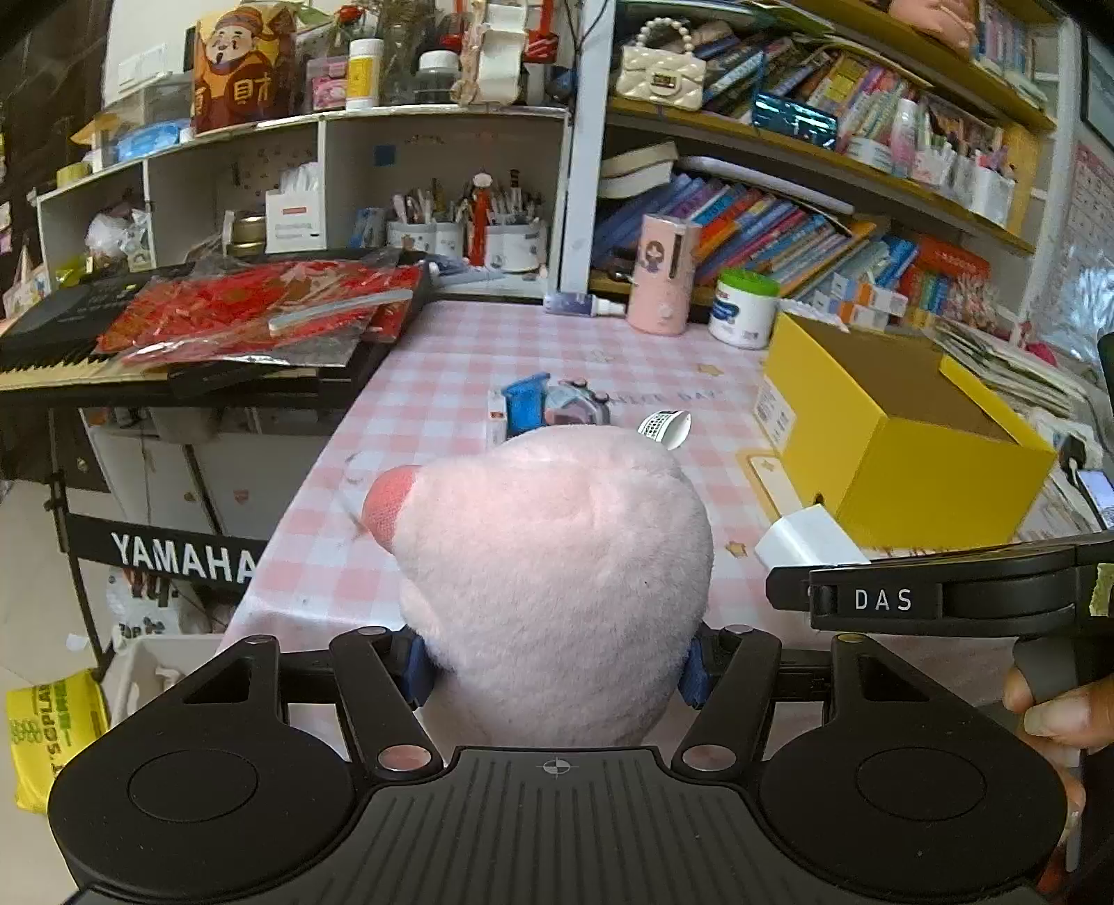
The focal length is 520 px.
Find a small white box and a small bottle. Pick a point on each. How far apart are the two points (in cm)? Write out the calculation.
Small white box: pixel (296, 224), depth ≈ 75.6 cm
Small bottle: pixel (558, 303), depth ≈ 73.3 cm
Gap in the image plane ≈ 50.4 cm
Depth gap = 75.6 − 73.3 = 2.3 cm
Total distance = √(gap in the image plane² + depth gap²) = √(50.4² + 2.3²) = 50.5 cm
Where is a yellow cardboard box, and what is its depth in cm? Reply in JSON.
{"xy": [879, 425], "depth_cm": 31.1}
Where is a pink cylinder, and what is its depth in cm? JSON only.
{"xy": [667, 243], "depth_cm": 64.1}
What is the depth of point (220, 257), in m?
0.62
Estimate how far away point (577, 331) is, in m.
0.70
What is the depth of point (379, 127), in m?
0.83
